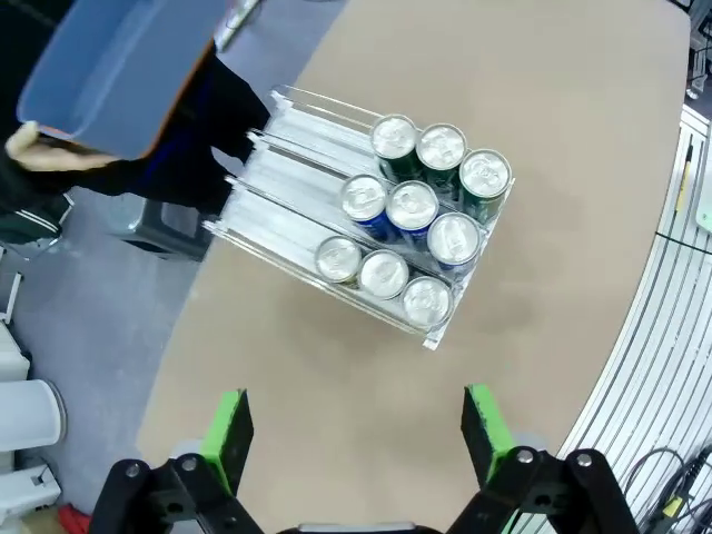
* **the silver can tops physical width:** 52 millimeters
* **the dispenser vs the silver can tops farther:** the dispenser
